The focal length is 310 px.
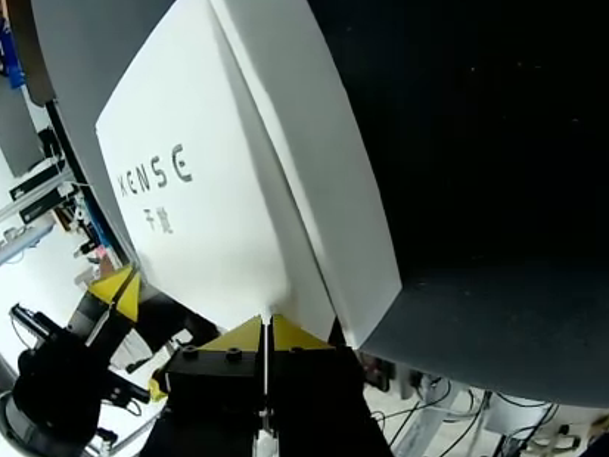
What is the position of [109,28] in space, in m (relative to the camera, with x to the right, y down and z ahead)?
(-0.163, -0.171, 0.187)

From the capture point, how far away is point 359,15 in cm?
8.2

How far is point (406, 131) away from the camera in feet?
0.318

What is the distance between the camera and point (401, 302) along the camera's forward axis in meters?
0.142

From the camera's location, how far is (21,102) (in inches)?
66.81

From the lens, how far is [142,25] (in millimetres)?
156

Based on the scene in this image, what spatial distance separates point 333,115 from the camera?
9.5 cm

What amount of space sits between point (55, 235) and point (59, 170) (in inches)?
80.18

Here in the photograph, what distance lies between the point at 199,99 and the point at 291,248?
5.4 centimetres

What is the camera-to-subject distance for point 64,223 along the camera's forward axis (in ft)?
5.991

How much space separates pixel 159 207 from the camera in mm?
141

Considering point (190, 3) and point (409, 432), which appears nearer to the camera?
point (190, 3)

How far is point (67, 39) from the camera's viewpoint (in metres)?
0.277

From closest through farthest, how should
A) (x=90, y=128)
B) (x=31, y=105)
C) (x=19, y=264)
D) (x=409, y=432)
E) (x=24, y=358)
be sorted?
(x=24, y=358) < (x=90, y=128) < (x=409, y=432) < (x=31, y=105) < (x=19, y=264)

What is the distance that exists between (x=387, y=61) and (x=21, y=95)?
3.121m

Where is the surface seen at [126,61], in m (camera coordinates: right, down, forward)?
(-0.142, -0.136, 0.195)

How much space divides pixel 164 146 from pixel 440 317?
5.56 inches

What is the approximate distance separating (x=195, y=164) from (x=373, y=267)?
0.075m

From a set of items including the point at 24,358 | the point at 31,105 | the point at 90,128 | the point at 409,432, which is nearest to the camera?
the point at 24,358

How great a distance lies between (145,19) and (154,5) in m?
0.018

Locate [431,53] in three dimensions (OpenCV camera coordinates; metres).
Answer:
(0.039, -0.050, 0.076)

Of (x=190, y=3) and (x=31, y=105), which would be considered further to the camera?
(x=31, y=105)

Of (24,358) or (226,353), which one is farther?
(24,358)
